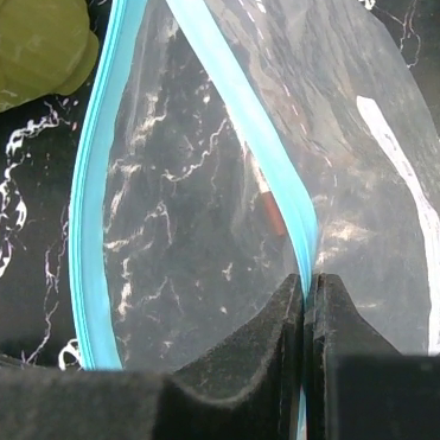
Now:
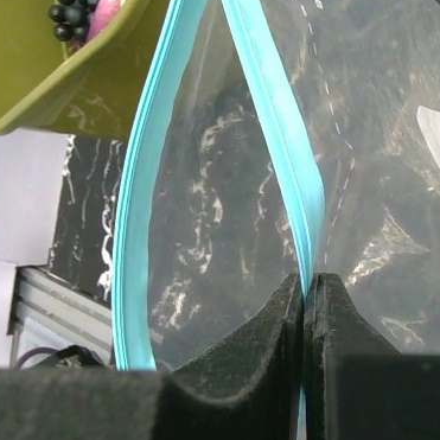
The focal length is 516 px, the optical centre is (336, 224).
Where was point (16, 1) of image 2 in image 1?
out of view
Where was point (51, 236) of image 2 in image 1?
out of view
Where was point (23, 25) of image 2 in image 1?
out of view
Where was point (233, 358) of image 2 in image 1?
on the gripper
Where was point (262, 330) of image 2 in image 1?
on the gripper
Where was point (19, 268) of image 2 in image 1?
out of view
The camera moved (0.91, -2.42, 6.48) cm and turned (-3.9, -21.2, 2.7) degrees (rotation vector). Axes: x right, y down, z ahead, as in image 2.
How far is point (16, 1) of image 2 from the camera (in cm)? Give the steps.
Same point in image 1: out of view, so can't triangulate
Depth by eye: about 53.5 cm
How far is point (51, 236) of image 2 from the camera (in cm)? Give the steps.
Same point in image 1: out of view, so can't triangulate
Depth by eye: about 67.4 cm
